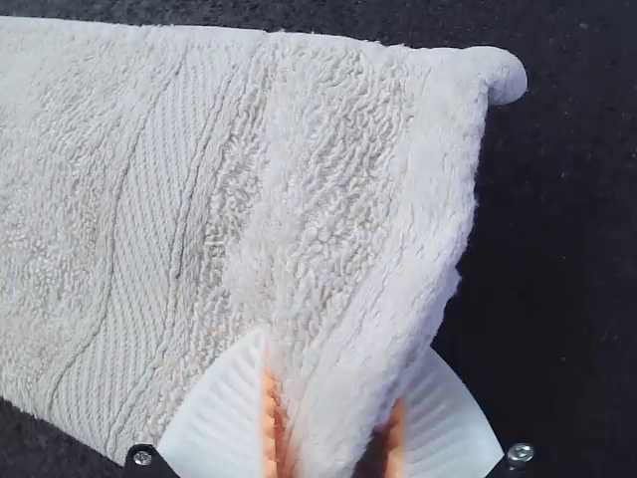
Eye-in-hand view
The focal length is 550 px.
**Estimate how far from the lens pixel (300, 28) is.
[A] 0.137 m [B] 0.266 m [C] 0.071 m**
[A]

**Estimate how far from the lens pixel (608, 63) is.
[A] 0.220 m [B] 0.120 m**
[B]

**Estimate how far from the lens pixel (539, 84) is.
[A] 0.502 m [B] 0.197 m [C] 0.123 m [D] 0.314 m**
[C]

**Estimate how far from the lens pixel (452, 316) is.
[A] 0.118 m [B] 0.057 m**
[A]

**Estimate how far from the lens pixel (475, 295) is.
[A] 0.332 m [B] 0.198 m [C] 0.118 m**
[C]

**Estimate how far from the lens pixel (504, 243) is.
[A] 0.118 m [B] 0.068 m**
[A]

